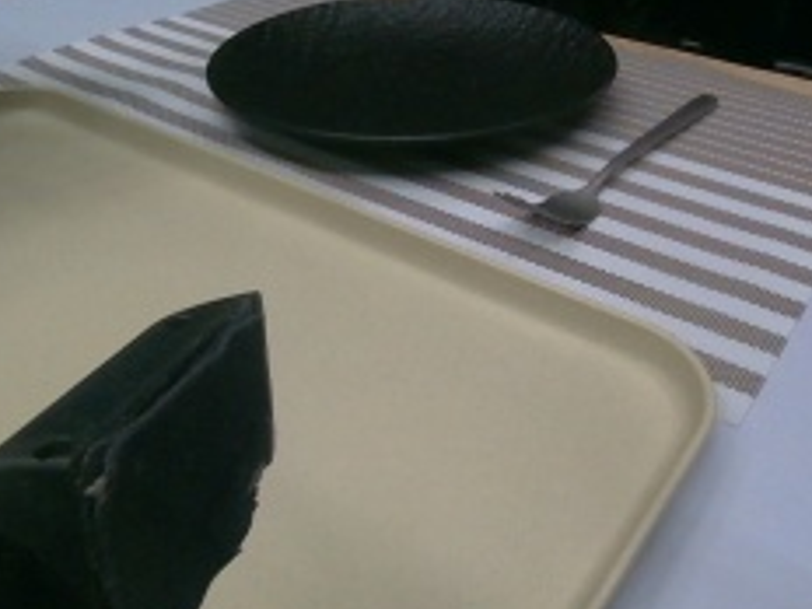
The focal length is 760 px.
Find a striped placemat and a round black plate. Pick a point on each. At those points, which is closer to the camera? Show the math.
Striped placemat: at (705, 250), depth ≈ 29.6 cm
Round black plate: at (407, 68), depth ≈ 41.9 cm
Depths: 29.6 < 41.9
Closer to the camera: striped placemat
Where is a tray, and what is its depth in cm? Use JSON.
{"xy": [5, 225], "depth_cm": 29.4}
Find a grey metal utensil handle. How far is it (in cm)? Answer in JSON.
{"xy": [701, 106], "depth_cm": 39.8}
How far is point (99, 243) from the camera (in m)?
0.285
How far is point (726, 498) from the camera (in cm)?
20.3
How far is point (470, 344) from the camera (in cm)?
24.5
